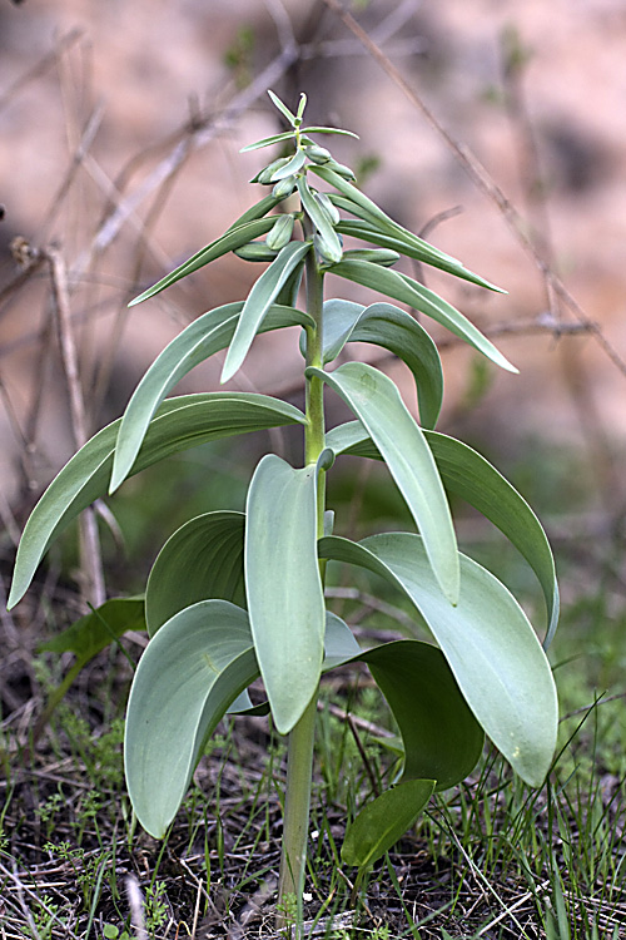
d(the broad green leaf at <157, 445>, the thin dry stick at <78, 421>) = 20 cm.
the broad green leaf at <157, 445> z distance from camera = 48 cm.
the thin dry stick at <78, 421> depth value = 67 cm.
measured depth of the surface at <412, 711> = 51 cm.
